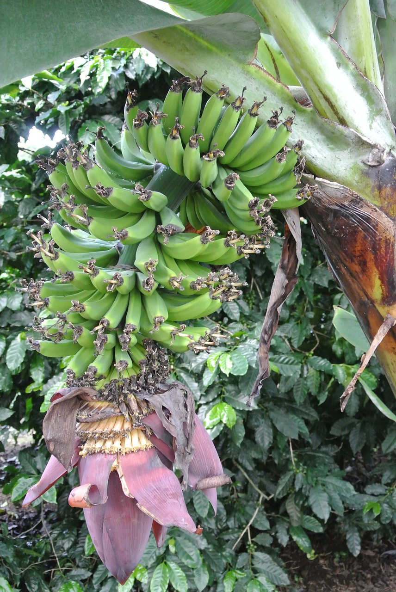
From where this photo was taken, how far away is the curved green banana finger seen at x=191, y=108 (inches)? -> Close to 39.4 inches.
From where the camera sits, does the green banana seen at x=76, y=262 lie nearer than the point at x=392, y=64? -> Yes.
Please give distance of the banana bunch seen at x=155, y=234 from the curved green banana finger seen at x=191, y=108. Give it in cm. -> roughly 22.2 centimetres
